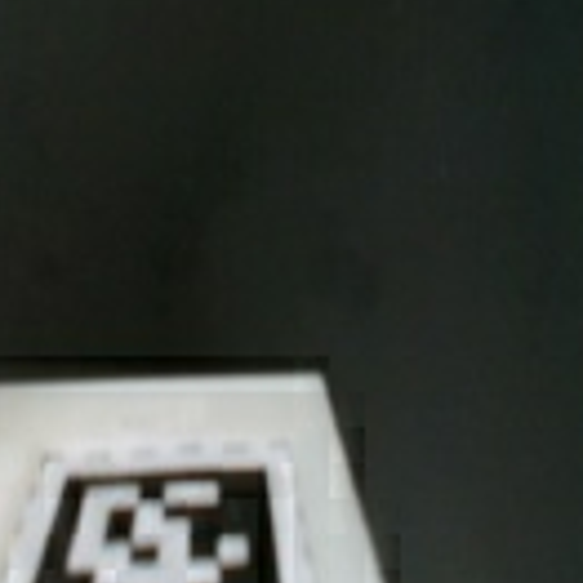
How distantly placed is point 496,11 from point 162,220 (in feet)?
0.211

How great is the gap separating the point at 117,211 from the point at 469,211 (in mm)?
66

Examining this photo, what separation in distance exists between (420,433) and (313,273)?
0.028 m

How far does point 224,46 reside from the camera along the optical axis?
12.8 centimetres

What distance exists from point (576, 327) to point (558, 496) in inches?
0.77

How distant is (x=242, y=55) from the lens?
0.128 m

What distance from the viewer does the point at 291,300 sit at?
0.443ft

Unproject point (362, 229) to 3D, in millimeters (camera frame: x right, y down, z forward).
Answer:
(13, -7, 134)

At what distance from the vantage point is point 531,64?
0.437ft

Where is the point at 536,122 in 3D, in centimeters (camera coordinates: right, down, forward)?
(4.5, -1.7, 13.5)

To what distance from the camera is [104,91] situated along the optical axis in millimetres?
127

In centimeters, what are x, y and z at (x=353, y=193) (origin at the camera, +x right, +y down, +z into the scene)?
(1.2, -1.0, 13.3)

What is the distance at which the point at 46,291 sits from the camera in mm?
131

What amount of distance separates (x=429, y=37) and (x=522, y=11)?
0.055 ft

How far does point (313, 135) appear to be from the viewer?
0.131m

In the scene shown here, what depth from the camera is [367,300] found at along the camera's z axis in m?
0.136

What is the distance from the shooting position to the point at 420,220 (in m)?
0.135

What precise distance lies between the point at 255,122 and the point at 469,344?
0.048 m
